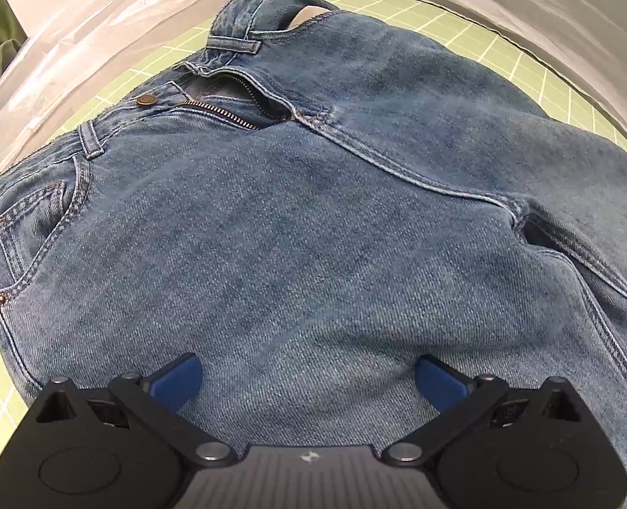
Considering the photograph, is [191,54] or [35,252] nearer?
[35,252]

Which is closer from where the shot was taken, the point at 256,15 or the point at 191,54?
the point at 256,15

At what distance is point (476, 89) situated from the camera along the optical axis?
0.590ft

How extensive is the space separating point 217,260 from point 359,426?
94mm

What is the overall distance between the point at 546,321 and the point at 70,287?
0.738 ft

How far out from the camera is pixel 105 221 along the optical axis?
0.464 ft

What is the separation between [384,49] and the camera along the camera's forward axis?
0.193 m

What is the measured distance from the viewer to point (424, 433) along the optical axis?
63 millimetres

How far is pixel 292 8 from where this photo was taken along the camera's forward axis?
21.6 cm

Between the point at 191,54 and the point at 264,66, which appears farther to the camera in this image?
the point at 191,54

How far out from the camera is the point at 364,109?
0.178m

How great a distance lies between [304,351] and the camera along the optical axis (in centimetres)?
12.8

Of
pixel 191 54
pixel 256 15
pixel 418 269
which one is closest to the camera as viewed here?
pixel 418 269

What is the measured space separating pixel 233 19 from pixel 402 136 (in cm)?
18.6

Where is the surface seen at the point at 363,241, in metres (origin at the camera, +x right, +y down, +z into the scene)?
(0.022, -0.006, 0.145)

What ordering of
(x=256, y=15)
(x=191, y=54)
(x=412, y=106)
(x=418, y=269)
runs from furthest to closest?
(x=191, y=54) > (x=256, y=15) > (x=412, y=106) > (x=418, y=269)

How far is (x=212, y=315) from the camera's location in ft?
0.446

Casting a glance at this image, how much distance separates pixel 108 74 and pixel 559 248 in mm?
411

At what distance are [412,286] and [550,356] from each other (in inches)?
3.08

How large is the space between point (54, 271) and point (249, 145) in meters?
0.125

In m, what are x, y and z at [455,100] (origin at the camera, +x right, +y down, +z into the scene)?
(0.090, -0.099, 0.177)

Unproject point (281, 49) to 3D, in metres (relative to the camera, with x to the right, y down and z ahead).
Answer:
(-0.022, -0.153, 0.208)

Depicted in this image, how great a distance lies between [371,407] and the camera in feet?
0.394
